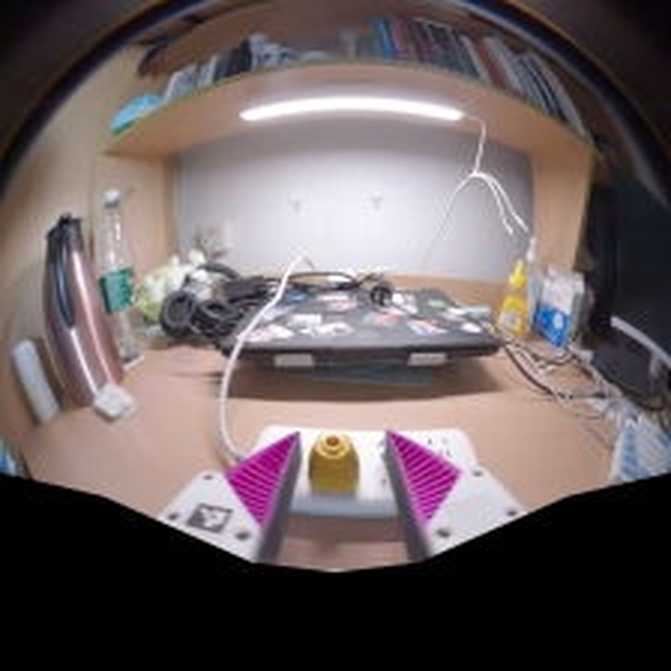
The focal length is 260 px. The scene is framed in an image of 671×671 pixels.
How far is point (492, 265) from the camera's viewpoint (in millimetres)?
679

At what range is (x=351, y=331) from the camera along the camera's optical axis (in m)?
0.33

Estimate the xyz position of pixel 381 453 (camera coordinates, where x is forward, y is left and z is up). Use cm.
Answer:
(18.7, -3.6, -9.2)

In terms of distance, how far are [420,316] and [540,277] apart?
335mm

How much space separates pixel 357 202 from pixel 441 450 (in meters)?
0.64

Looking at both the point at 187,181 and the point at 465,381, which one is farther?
the point at 187,181

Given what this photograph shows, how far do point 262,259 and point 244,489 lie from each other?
2.339 ft

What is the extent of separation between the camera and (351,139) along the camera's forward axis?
0.56 m

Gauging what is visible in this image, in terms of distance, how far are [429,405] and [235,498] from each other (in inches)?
9.72

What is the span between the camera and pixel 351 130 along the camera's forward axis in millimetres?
546

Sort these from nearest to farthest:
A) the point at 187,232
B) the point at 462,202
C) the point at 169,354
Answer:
the point at 169,354
the point at 462,202
the point at 187,232

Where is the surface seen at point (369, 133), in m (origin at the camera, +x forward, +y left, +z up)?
(0.547, -0.092, 0.545)

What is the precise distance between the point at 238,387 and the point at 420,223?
0.62 meters

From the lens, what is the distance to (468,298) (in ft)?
1.82

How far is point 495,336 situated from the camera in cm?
30.3

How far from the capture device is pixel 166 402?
27.6 cm

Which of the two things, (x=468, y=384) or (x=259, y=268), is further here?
(x=259, y=268)

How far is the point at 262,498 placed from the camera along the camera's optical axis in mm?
86

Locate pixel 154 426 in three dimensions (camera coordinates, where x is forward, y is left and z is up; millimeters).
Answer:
(235, 211, -107)

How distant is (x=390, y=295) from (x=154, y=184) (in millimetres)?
647

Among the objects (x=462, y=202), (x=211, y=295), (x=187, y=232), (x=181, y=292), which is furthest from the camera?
(x=187, y=232)

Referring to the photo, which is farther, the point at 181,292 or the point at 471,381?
the point at 181,292

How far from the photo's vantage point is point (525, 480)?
16.2cm
